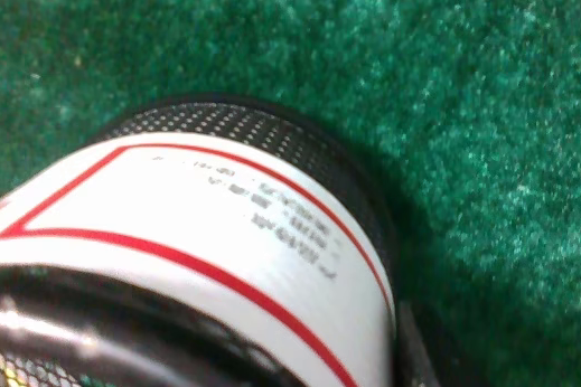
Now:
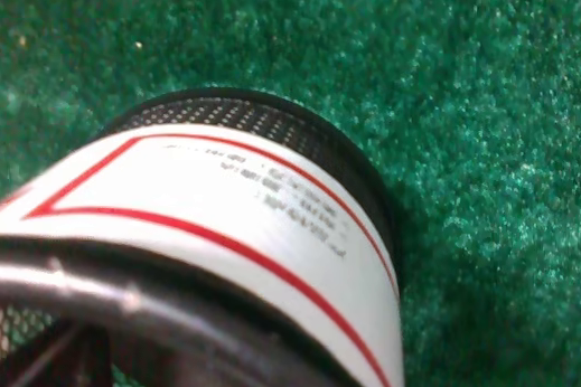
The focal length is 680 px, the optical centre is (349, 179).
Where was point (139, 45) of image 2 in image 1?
[181, 68]
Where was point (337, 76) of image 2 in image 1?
[356, 102]
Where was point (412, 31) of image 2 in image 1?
[425, 65]
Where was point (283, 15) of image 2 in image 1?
[311, 46]
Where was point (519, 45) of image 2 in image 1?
[520, 80]
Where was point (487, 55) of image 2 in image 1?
[491, 88]
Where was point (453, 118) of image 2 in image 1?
[458, 142]
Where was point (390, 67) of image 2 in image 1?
[403, 96]
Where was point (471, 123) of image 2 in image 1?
[474, 147]
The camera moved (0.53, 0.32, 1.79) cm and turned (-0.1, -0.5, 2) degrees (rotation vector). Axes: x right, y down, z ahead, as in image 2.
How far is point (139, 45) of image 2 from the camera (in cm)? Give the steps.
Same point in image 1: (181, 68)
Lens distortion: small
With the camera's turn undone = (181, 68) rotated by (0.1, 0.5, -2) degrees = (183, 73)
Parallax in x = 183 - 139 = 44 px
Pixels from centre = 183 - 349 = -166 px
Depth = (focal length × move right - pixels from centre × move ahead) / parallax = (680 × 0.53 - (-166) × 1.79) / 44 = (360.4 - (-297.14)) / 44 = 657.54 / 44 = 14.9 cm
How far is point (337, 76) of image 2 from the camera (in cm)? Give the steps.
Same point in image 1: (356, 102)
Lens distortion: small
With the camera's turn undone = (356, 102) rotated by (0.1, 0.5, -2) degrees = (359, 100)
Parallax in y = 100 - 76 = 24 px
Pixels from centre = 100 - 179 = -79 px
Depth = (focal length × move down - pixels from centre × move ahead) / parallax = (680 × 0.32 - (-79) × 1.79) / 24 = (217.6 - (-141.41)) / 24 = 359.01 / 24 = 15.0 cm
